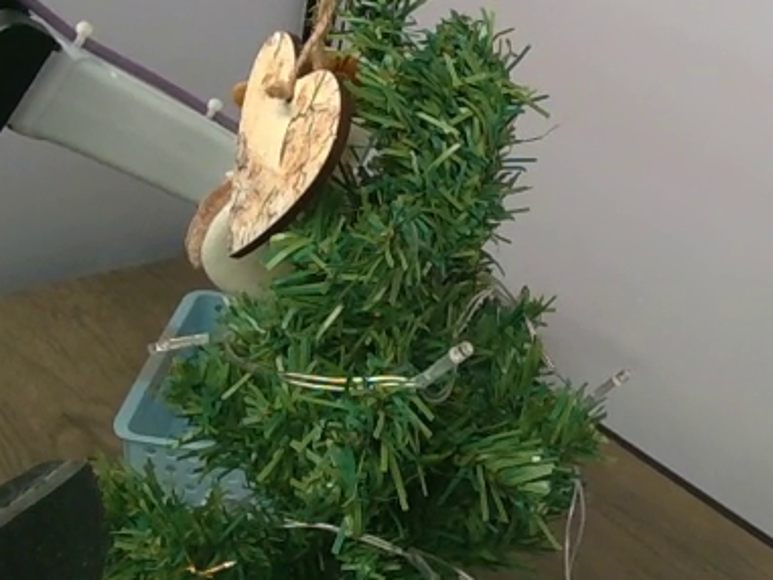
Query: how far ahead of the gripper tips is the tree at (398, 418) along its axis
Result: That'd be 4.4 inches.
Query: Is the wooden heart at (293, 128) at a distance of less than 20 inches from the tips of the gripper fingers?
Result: yes
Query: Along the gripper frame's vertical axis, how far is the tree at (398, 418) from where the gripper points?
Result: Go 3.1 inches down.
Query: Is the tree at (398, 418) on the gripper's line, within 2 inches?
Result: no
